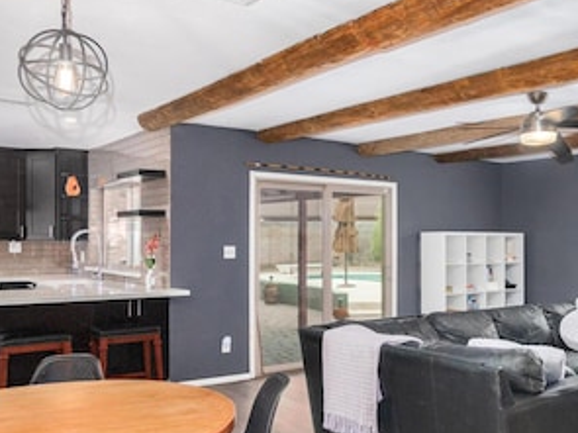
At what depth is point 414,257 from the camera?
25.0ft

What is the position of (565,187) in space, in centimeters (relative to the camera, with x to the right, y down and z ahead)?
(352, -38, 752)

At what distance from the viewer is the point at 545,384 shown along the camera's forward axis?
118 inches

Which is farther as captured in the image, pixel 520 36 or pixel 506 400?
pixel 520 36

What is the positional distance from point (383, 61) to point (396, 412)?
7.23 feet

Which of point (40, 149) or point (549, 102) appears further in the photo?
point (40, 149)

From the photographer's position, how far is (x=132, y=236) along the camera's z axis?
22.6 feet

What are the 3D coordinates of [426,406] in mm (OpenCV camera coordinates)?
(709, 978, 3120)

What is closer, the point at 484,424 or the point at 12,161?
the point at 484,424

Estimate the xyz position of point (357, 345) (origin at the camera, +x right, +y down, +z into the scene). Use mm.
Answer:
(405, 746, 3565)

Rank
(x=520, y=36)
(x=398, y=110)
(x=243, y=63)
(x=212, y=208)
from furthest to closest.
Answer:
(x=212, y=208) > (x=398, y=110) > (x=243, y=63) > (x=520, y=36)

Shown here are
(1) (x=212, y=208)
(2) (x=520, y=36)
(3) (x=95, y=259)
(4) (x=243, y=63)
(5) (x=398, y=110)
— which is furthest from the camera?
(3) (x=95, y=259)

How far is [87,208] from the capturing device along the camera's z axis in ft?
28.0

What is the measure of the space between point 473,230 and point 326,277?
2.46 metres

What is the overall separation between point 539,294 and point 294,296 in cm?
337

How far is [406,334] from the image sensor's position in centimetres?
424

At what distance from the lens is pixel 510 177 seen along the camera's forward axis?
8.35 metres

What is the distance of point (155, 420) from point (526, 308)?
380 centimetres

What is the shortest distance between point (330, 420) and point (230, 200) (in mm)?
3077

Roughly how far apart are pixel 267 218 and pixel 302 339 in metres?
2.71

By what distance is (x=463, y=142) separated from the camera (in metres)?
6.42

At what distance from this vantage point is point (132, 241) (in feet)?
22.7

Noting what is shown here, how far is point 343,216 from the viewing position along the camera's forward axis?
23.5 feet
